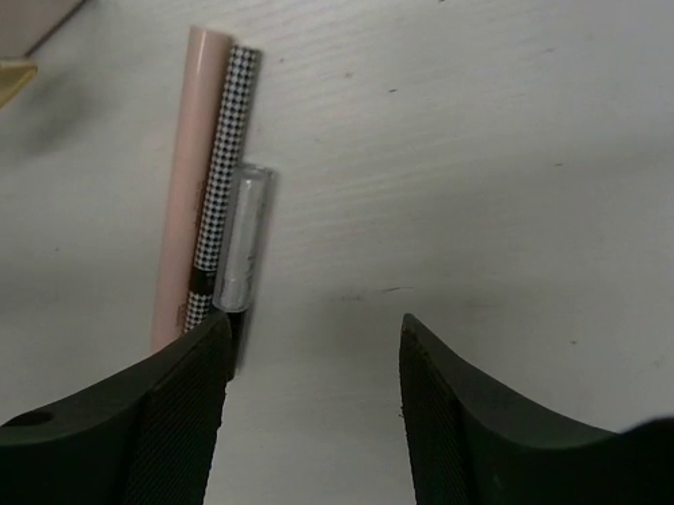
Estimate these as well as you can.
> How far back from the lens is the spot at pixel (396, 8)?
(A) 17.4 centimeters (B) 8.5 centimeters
A
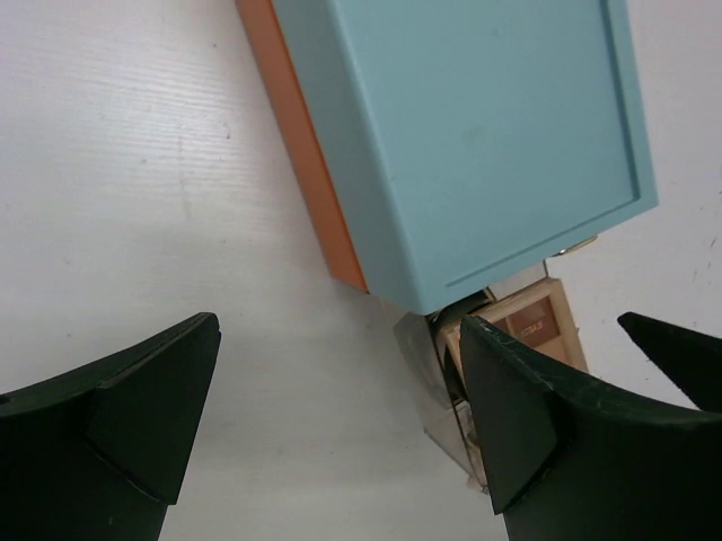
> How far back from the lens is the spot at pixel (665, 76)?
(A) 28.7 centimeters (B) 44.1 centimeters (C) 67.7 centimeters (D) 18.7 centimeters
B
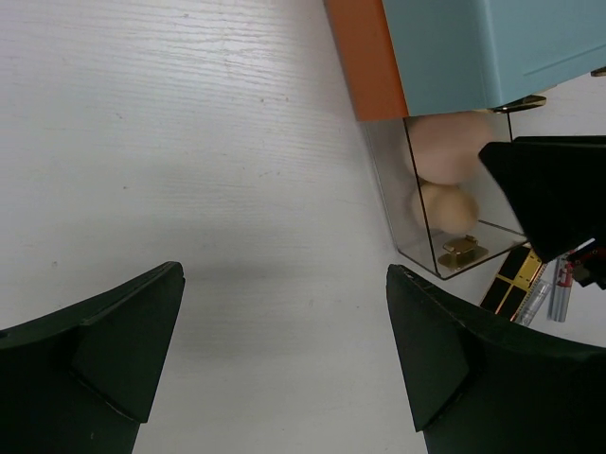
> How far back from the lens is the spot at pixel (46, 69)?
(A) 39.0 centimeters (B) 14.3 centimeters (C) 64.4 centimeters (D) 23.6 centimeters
D
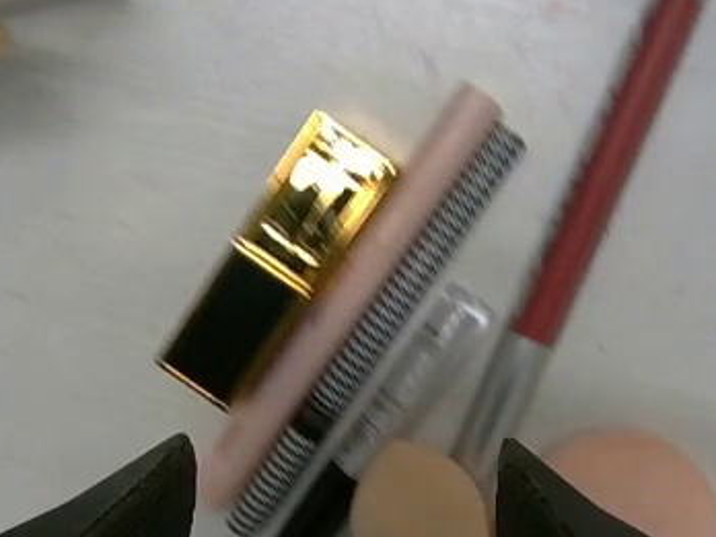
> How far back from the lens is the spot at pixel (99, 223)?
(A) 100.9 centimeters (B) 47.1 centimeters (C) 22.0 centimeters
C
